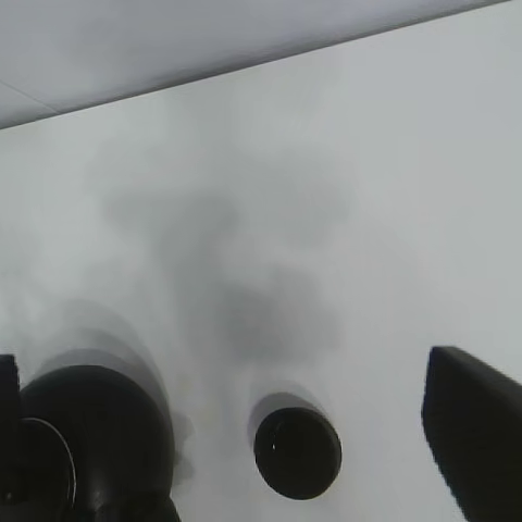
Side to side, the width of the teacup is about 0.05 m.
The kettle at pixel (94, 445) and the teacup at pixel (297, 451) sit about 0.12 m from each other.
